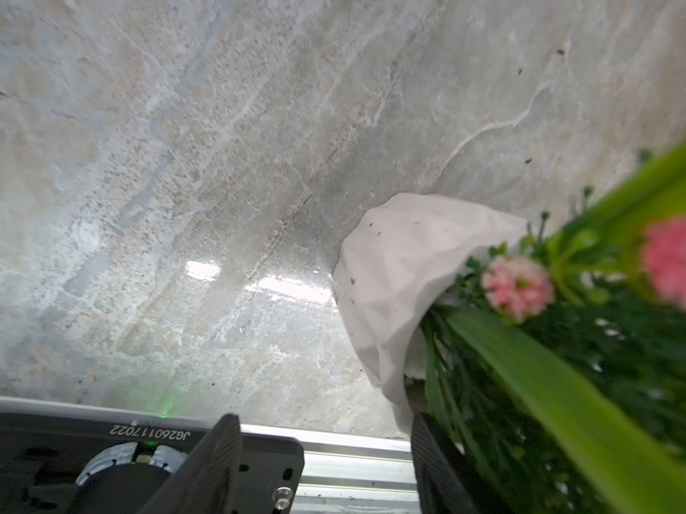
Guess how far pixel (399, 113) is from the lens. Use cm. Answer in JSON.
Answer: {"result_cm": 14.8}
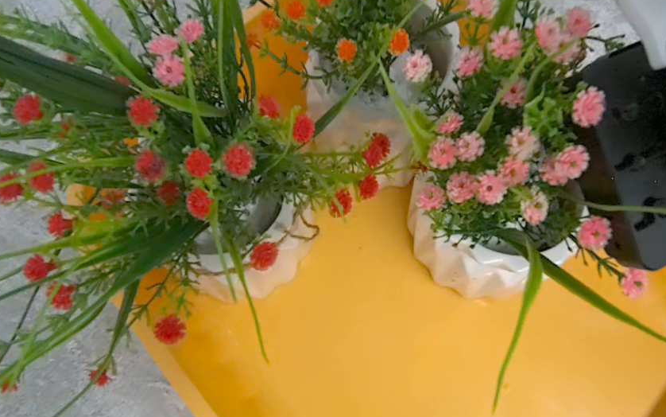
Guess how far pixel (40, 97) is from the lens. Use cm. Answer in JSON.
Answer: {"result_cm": 18.0}
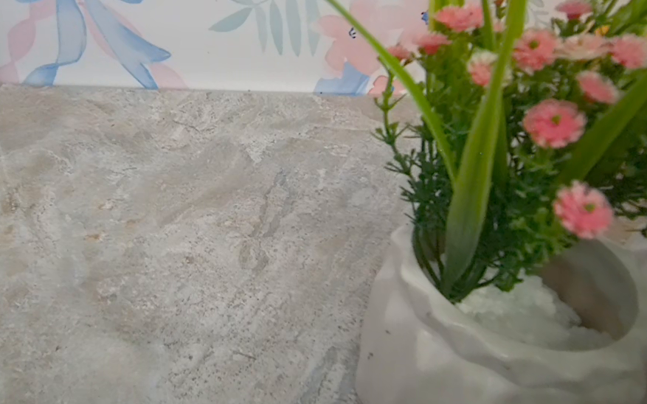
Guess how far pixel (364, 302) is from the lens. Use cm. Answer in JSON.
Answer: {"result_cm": 27.7}
